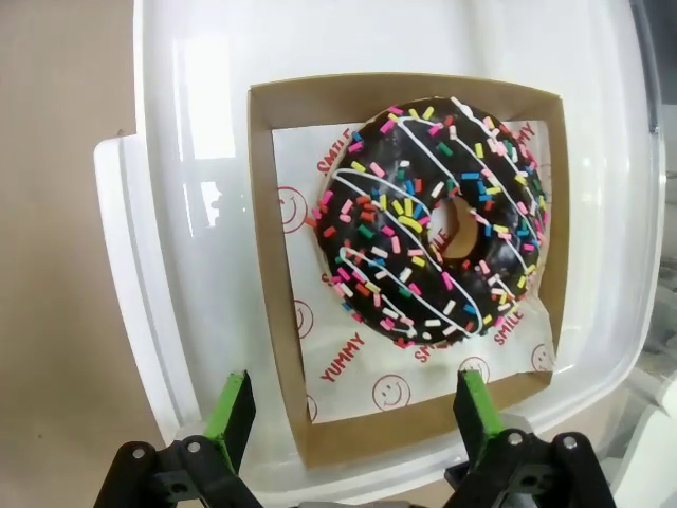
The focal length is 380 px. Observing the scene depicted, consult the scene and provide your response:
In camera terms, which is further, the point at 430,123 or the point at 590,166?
the point at 590,166

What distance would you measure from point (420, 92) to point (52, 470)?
0.847 ft

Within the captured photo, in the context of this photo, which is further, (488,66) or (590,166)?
(590,166)

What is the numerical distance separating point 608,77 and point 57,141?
29.5 centimetres

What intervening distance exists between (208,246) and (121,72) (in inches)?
3.14

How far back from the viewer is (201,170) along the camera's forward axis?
128 mm

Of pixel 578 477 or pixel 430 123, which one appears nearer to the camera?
pixel 578 477

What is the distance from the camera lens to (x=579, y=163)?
0.591ft

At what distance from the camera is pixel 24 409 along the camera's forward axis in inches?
5.34

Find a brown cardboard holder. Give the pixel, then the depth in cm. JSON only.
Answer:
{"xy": [280, 265], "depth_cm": 13.7}

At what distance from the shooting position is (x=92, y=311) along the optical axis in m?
0.14

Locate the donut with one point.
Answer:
[434,228]

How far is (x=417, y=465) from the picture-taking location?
0.17 m

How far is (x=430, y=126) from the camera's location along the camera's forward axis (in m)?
0.12

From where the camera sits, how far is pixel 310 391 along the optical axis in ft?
0.51

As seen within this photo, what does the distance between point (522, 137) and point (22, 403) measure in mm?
268

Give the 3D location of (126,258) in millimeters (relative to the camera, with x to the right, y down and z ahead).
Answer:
(-71, -1, 114)

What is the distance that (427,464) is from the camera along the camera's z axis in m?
0.17

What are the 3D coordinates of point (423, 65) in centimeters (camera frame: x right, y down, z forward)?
(3.6, -8.4, 14.6)
